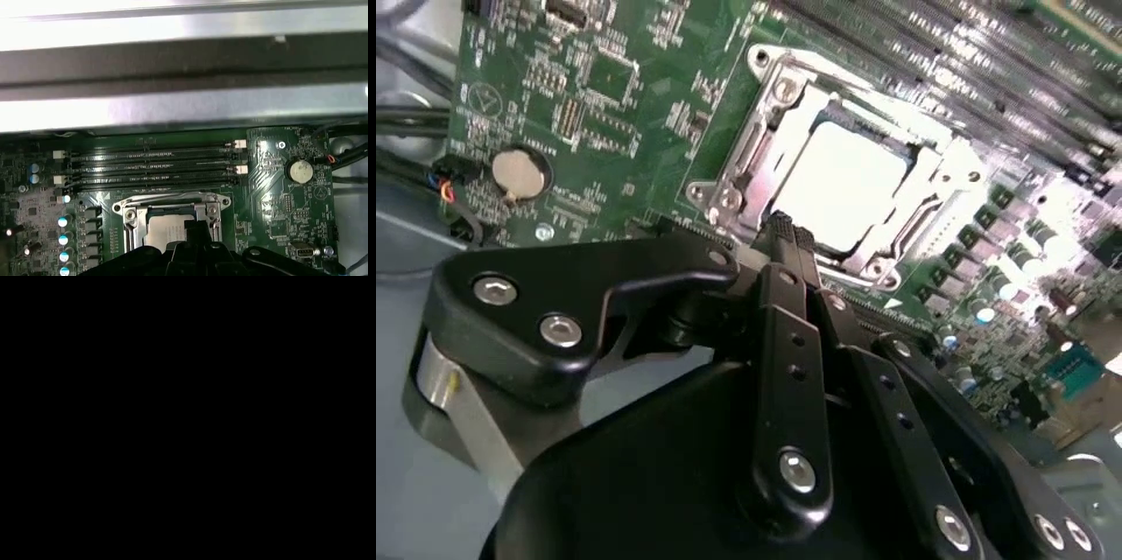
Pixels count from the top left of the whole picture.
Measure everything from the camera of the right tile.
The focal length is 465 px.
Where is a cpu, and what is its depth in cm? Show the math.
Location: (849, 188)
Opposite edges: (796, 162), (887, 215)
Size in the image = sqrt((887 - 796)^2 + (215 - 162)^2) = 105 px
Actual size ≈ 4.3 cm
Distance = focal length * actual size / size in the image = 465 * 4.3 / 105 = 19.0 cm
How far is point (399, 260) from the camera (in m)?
0.17
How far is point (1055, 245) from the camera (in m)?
0.19
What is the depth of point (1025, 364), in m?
0.23
